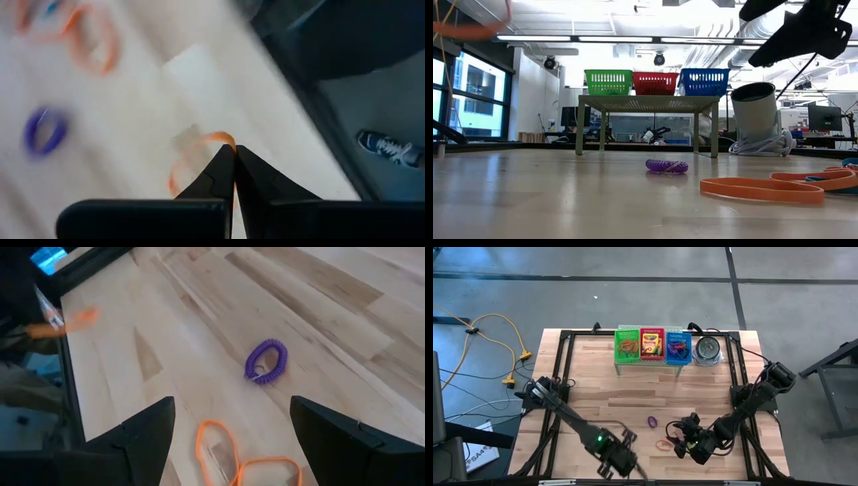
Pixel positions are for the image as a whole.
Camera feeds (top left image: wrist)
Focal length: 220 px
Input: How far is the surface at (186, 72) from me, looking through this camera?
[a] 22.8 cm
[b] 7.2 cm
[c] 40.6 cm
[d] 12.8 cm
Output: [a]
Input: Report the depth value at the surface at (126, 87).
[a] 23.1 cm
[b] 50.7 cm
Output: [a]
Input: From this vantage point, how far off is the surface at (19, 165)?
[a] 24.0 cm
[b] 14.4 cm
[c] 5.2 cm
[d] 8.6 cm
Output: [a]
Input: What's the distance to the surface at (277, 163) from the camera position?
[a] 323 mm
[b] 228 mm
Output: [b]
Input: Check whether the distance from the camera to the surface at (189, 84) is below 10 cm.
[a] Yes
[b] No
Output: [b]
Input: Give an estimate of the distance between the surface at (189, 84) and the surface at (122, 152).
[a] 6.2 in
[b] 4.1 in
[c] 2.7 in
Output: [b]
